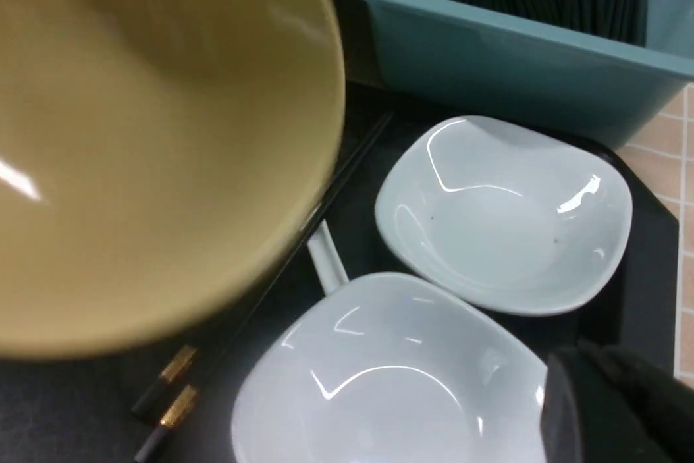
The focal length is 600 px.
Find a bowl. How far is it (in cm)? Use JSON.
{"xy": [505, 205], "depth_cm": 37.3}
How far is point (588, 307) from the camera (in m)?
0.328
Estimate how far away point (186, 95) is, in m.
0.244
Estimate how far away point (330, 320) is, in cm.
29.0
